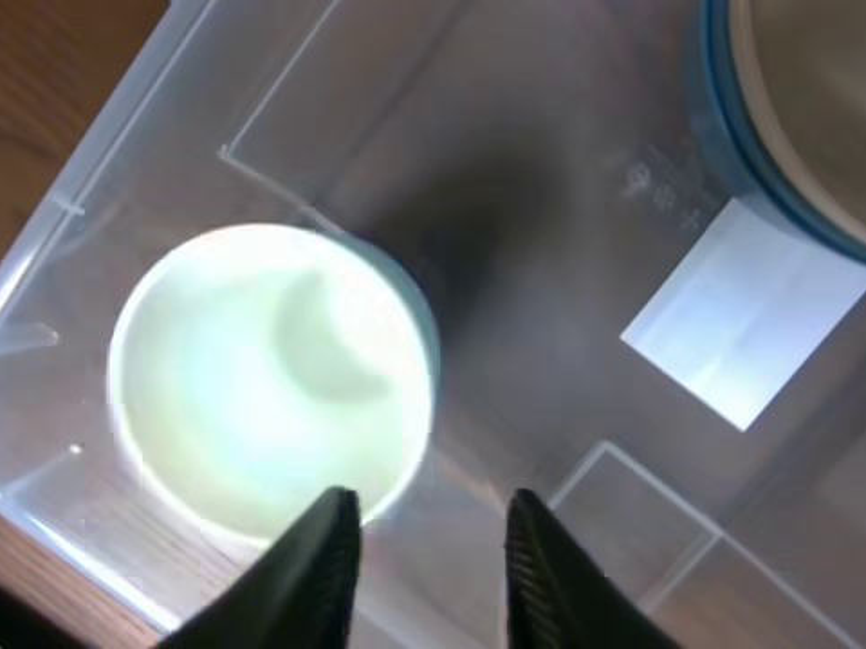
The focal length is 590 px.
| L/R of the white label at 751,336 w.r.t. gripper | Right |
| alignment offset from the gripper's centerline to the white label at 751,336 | 5.6 in to the right and 1.6 in down |
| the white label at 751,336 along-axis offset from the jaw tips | 6.3 in |
